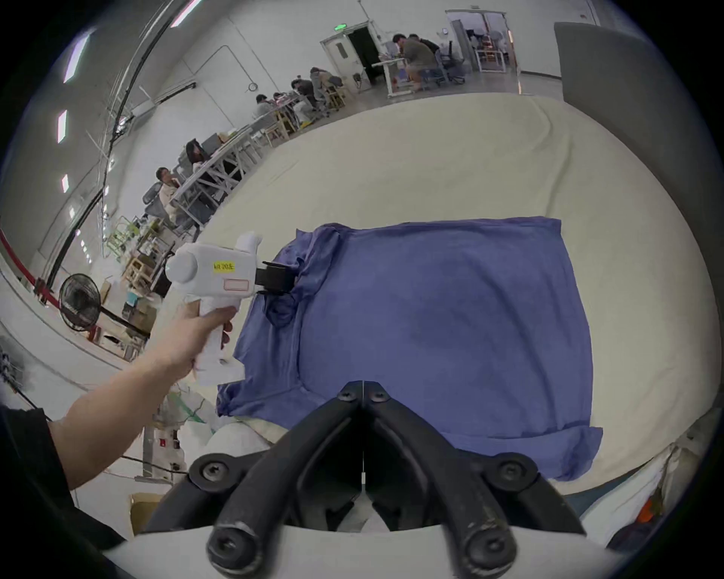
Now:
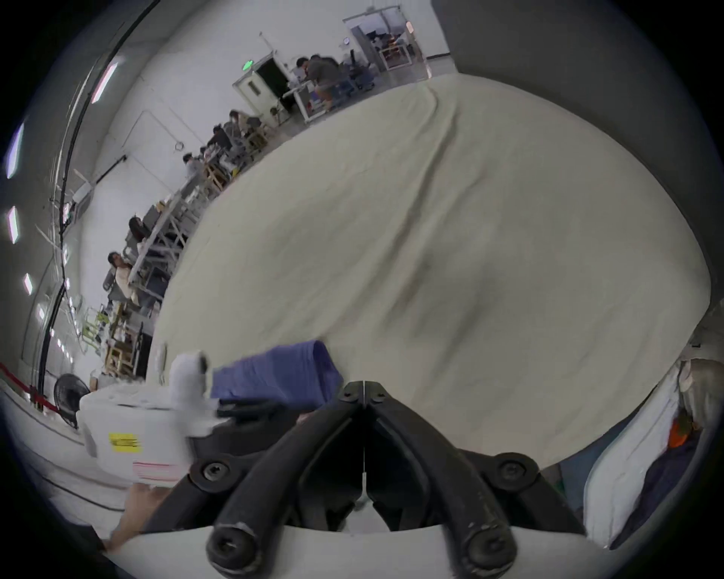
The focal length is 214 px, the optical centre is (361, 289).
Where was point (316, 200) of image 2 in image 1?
[426, 172]
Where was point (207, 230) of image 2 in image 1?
[275, 168]
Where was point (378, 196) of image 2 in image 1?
[500, 194]
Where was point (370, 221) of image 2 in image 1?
[493, 215]
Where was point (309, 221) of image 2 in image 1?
[419, 190]
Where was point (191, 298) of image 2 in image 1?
[244, 230]
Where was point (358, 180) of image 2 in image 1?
[476, 169]
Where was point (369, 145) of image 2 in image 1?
[485, 139]
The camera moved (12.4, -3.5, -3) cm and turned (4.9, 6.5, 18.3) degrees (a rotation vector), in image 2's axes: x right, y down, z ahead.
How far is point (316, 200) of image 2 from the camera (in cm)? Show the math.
Match in image 1: (426, 172)
Lens distortion: too large to triangulate
Depth by eye ≈ 48.9 cm
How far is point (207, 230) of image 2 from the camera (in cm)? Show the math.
Match in image 1: (275, 168)
Lens distortion: too large to triangulate
Depth by eye ≈ 90.7 cm
